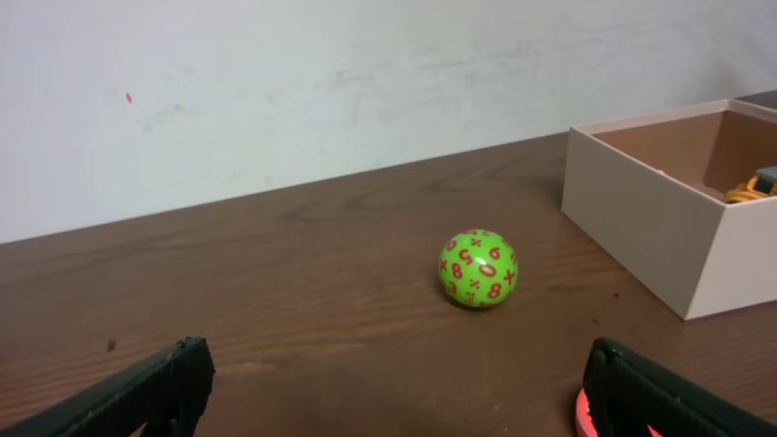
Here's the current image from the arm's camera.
1. 1.7 inches wide hole, the green ball pass or not
Answer in JSON.
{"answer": false}
2. Need depth of the green ball from the camera. Give it in inches. Answer in JSON.
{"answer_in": 12.2}
